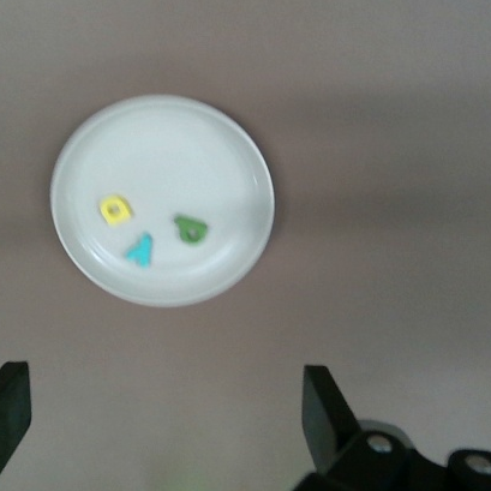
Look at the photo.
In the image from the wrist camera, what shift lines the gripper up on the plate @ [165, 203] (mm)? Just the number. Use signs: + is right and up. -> (-20, 30)
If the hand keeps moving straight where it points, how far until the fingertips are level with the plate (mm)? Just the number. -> 277
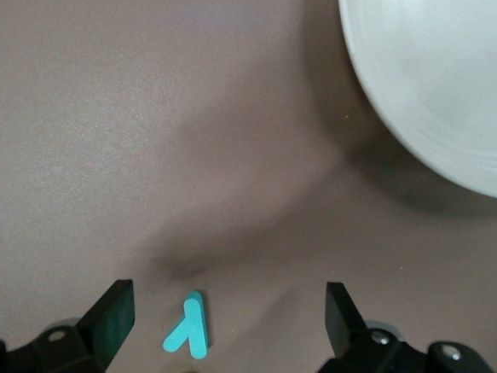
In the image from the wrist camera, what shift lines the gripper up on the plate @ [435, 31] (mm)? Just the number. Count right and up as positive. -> (100, 127)
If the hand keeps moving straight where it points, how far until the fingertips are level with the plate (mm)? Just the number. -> 11
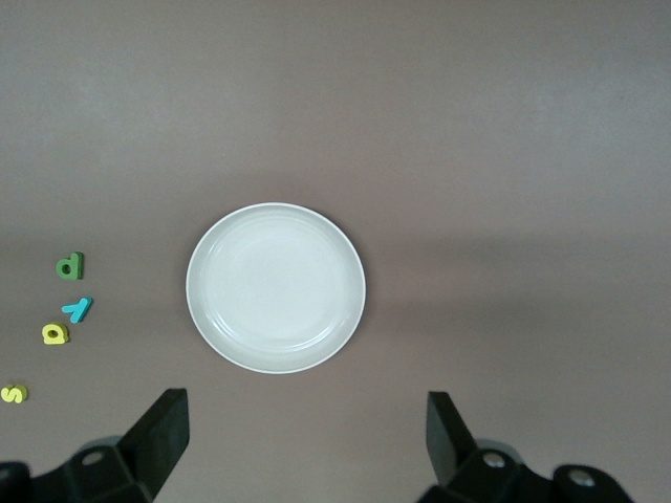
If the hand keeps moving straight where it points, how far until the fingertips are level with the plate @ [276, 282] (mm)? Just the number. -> 306
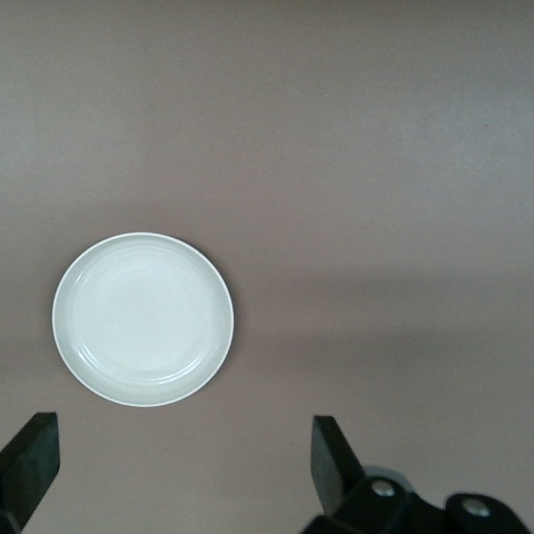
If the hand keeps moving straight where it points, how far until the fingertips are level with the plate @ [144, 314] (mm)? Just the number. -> 326
